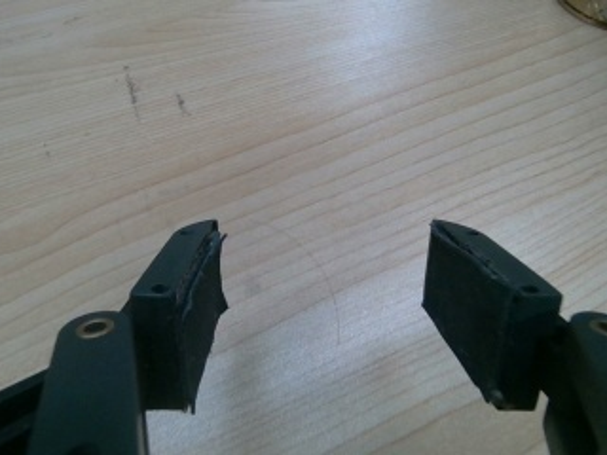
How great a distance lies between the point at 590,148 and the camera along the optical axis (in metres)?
0.180

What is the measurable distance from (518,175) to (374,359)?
9.9 cm

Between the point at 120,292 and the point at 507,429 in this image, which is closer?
the point at 507,429

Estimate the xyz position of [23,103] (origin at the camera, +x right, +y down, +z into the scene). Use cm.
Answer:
(-13.7, -6.1, 19.3)

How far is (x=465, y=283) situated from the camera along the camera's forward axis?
8.8 centimetres

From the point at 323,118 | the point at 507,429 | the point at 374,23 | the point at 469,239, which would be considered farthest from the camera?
the point at 374,23

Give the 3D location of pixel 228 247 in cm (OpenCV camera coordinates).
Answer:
(-2.8, 0.8, 15.4)

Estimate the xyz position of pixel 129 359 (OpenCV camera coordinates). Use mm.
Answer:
(-26, 20, 61)

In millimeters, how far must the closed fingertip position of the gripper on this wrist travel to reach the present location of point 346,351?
41

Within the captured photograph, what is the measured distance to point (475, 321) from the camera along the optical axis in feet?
0.279

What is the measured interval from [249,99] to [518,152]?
0.121 m

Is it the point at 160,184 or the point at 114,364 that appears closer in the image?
the point at 114,364

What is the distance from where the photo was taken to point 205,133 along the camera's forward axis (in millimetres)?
183

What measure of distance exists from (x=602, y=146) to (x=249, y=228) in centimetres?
15.3

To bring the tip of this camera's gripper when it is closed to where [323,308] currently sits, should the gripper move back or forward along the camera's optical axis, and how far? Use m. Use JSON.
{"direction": "forward", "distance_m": 0.029}

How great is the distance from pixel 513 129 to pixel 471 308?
0.423ft

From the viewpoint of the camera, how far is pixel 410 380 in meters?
0.131

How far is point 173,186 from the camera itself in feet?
0.552

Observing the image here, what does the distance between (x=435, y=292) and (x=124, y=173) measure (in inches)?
5.28

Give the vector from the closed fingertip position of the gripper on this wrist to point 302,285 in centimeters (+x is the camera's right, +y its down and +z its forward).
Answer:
(-0.4, 1.3, 3.3)

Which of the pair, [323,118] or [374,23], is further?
[374,23]

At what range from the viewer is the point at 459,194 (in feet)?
0.550

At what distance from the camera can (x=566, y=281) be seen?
0.488 ft

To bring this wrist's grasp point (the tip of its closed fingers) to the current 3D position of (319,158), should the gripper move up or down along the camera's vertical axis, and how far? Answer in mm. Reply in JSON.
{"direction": "up", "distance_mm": 37}

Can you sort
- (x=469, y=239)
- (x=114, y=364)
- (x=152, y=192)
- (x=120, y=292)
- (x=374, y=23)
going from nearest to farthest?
(x=114, y=364)
(x=469, y=239)
(x=120, y=292)
(x=152, y=192)
(x=374, y=23)

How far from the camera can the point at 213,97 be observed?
19.5cm

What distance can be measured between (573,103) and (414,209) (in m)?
0.099
